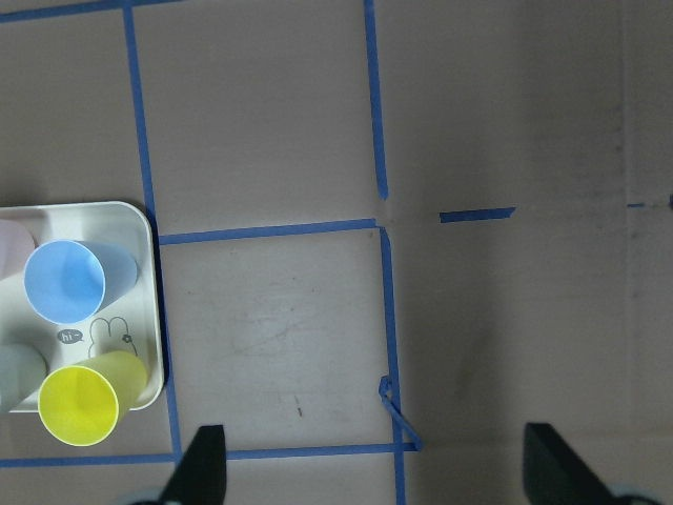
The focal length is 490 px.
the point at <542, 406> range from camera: 0.503 metres
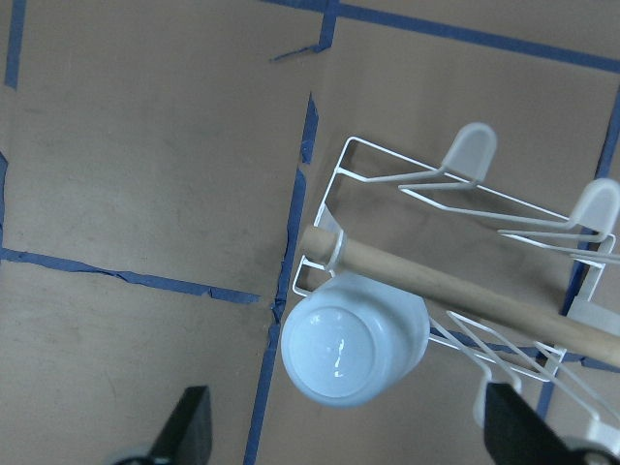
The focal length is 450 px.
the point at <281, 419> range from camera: 0.384 metres
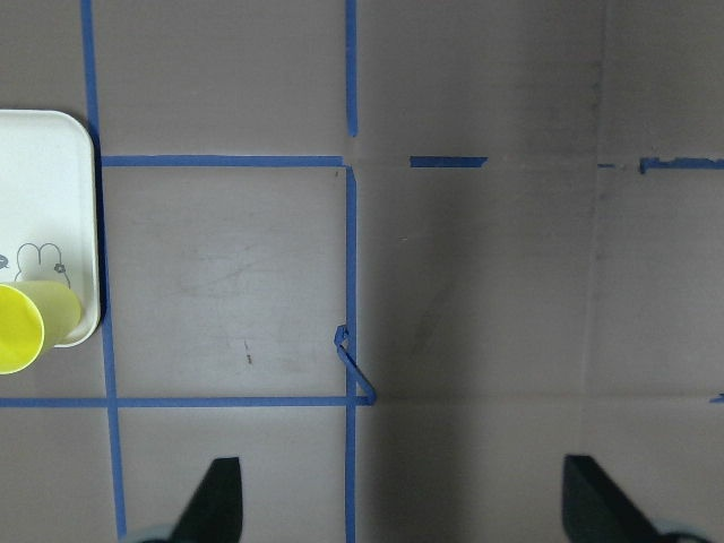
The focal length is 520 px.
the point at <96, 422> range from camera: 0.528 metres
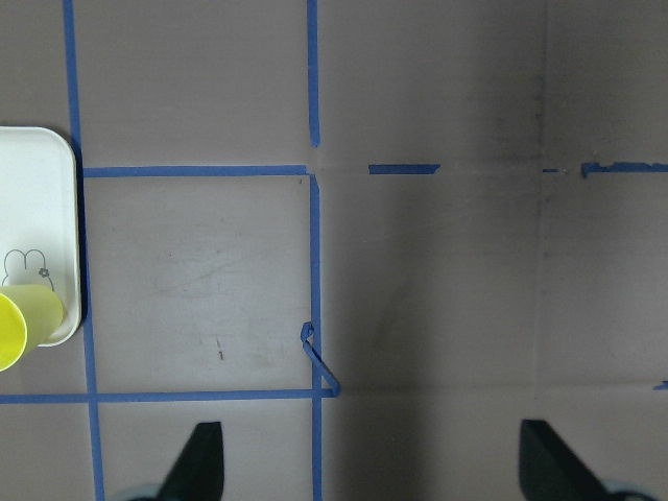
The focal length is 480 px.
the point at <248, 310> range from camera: 0.511 metres
